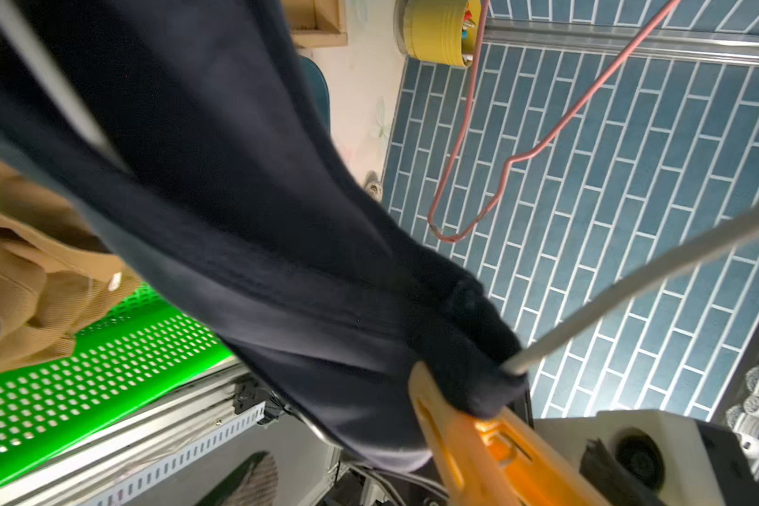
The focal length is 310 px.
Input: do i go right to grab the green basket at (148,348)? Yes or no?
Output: No
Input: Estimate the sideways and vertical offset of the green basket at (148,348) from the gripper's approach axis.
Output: 330mm left, 151mm down
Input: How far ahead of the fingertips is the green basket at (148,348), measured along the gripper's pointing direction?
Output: 235mm
